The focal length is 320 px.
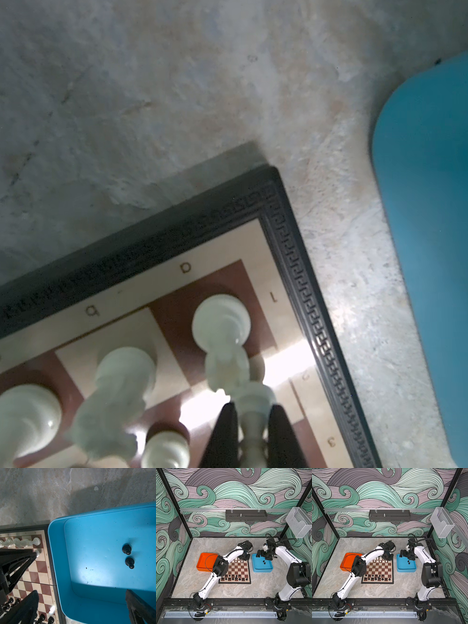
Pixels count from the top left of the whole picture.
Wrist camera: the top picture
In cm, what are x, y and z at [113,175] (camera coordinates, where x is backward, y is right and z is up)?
(-10.4, -3.8, 1.7)

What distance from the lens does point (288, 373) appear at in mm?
111

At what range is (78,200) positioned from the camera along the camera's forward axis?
0.105m

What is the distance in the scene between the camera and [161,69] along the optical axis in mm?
99

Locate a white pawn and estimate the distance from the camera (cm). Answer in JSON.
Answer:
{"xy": [254, 434], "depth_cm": 8.3}

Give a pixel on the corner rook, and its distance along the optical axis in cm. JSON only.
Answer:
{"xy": [219, 324], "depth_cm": 9.6}

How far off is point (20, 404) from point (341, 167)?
0.402ft

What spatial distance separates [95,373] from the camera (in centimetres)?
10.1

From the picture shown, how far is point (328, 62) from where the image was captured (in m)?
0.102

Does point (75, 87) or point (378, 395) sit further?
point (378, 395)

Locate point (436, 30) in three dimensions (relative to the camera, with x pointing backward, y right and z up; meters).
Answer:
(-0.103, 0.068, 0.063)

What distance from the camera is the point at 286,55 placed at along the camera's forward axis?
10.1 centimetres

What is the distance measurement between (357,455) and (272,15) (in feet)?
0.494

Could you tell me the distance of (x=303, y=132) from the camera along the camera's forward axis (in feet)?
0.350

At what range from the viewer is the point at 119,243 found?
0.324 ft

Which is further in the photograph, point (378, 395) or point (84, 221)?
point (378, 395)

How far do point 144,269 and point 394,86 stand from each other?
100mm

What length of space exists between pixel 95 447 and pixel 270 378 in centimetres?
5.7

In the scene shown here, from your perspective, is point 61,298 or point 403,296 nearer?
point 61,298
